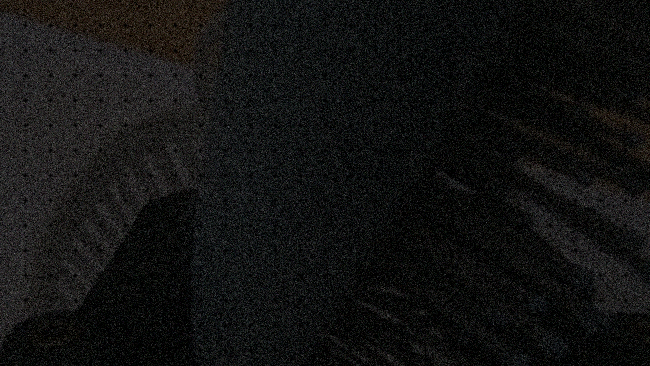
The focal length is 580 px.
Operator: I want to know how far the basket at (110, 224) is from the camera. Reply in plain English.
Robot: It's roughly 0.177 metres from the lens.
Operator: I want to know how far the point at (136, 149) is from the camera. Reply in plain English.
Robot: Estimated at 0.175 metres.
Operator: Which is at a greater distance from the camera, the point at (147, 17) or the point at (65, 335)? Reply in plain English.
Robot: The point at (147, 17) is further away.
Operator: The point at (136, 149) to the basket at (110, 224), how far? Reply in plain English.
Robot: About 0.025 metres apart.
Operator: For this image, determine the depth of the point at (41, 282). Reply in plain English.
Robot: The depth is 0.143 metres.
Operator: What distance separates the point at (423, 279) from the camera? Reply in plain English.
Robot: The point at (423, 279) sits about 0.077 metres away.
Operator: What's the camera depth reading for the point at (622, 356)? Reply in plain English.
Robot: It's about 0.068 metres away.
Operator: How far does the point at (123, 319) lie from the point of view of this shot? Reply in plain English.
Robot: About 0.073 metres.
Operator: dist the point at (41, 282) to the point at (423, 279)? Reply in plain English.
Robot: Straight line: 0.110 metres.
